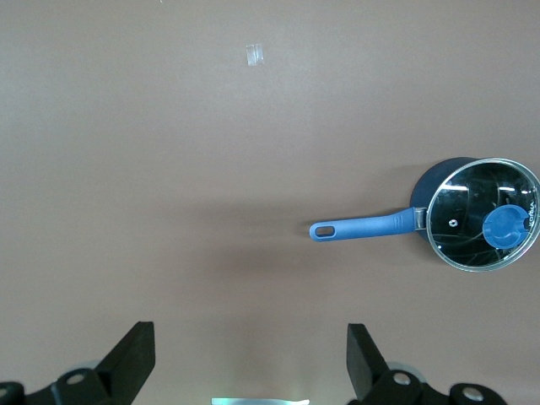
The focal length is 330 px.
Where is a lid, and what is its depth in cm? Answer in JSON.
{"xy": [483, 213], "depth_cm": 46.4}
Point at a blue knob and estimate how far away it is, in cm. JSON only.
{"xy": [503, 228], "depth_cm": 43.7}
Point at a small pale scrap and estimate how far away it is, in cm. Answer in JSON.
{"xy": [256, 58], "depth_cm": 50.9}
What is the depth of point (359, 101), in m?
0.52
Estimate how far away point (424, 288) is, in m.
0.59
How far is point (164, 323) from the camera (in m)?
0.62
